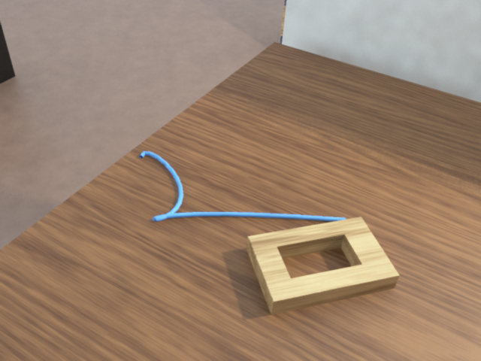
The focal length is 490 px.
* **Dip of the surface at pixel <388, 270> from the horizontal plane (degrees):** 0°
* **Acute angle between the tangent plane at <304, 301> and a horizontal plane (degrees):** 90°
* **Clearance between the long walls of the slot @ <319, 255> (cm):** 4.1cm
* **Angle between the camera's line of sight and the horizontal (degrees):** 40°
